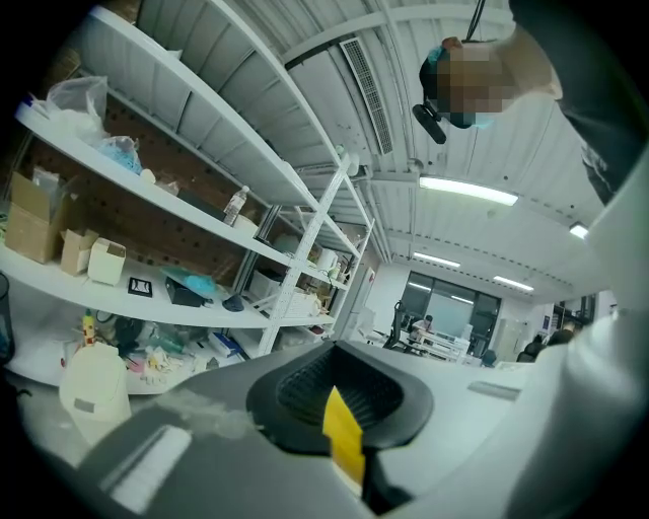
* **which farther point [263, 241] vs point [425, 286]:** Point [425, 286].
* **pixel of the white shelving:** [189, 215]
